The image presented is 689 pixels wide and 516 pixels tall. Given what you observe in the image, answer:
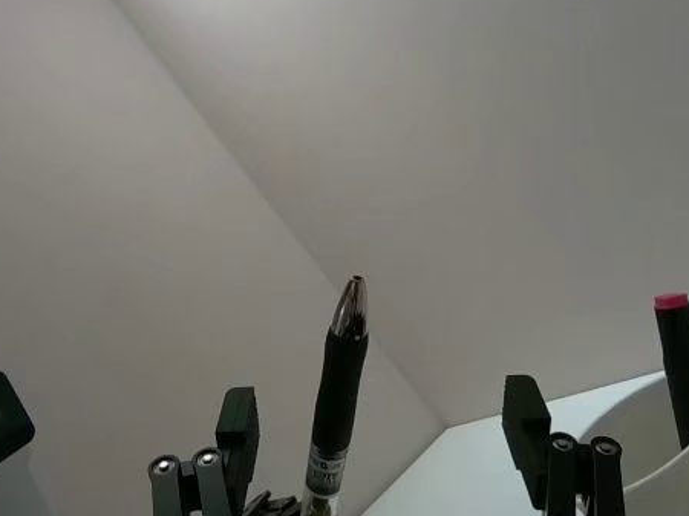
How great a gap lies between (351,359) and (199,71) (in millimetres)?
964

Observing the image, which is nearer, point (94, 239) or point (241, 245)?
point (94, 239)

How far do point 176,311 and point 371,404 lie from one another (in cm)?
35.7

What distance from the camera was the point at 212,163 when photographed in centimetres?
106.1

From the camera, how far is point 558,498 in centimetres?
14.0

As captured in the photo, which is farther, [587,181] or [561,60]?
[587,181]

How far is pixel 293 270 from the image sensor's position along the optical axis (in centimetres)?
105.5

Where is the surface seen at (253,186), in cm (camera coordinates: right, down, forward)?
(-16.3, -13.1, 108.6)

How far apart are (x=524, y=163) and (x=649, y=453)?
0.368 metres

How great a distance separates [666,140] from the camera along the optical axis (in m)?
0.485

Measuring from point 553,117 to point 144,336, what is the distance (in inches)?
25.80

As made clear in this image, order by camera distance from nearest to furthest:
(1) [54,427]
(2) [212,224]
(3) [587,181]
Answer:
(3) [587,181], (1) [54,427], (2) [212,224]

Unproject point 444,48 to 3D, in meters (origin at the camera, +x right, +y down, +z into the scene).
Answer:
(0.103, -0.216, 0.605)

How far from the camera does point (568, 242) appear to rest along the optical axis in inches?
24.58

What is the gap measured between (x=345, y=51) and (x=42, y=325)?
55.5cm

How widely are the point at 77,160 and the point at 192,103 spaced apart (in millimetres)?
239

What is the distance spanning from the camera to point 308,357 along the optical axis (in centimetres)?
101.0

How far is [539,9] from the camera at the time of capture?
50.4 centimetres

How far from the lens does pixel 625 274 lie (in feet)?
1.941

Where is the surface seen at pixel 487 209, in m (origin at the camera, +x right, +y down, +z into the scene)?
(0.165, -0.057, 0.687)

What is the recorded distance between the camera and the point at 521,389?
0.163 m

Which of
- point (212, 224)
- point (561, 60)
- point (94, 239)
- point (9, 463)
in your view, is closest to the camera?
point (9, 463)

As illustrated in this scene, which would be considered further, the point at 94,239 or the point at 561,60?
the point at 94,239
